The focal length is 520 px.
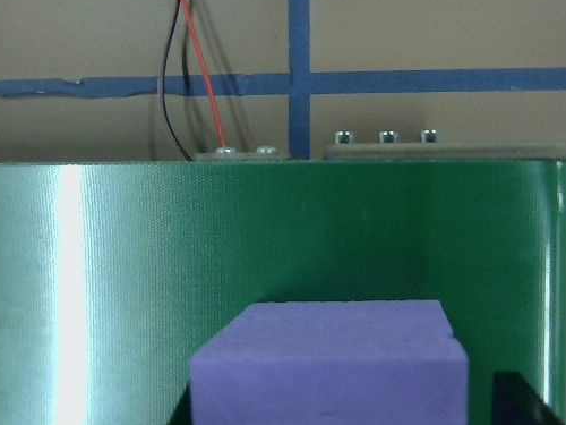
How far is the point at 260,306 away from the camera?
17.0 centimetres

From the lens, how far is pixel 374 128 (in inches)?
9.22

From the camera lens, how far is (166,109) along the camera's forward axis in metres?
0.250

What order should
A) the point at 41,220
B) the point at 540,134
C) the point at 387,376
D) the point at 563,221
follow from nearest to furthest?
the point at 387,376, the point at 563,221, the point at 41,220, the point at 540,134

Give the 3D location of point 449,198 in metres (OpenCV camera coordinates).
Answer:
(0.053, -0.004, 0.163)

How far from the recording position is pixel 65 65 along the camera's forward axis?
0.257m

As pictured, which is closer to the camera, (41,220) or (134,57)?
(41,220)

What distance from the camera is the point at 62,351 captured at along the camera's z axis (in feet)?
0.607

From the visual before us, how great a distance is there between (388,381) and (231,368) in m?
0.038

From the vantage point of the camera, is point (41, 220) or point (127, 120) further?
point (127, 120)

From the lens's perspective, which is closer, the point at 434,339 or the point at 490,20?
the point at 434,339

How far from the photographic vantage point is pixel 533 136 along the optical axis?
0.732 ft

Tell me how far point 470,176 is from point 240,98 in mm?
121

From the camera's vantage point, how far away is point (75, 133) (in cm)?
25.8

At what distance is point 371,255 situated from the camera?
16.8 cm

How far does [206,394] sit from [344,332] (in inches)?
1.55

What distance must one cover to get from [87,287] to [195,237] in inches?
1.63

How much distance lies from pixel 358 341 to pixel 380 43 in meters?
0.148

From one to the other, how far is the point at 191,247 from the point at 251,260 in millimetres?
21

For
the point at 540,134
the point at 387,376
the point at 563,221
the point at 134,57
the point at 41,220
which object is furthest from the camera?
the point at 134,57

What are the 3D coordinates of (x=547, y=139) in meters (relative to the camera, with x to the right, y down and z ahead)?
(0.116, -0.032, 0.222)

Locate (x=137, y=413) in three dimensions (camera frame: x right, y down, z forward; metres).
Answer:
(-0.049, 0.068, 0.181)

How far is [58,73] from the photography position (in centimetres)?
25.8
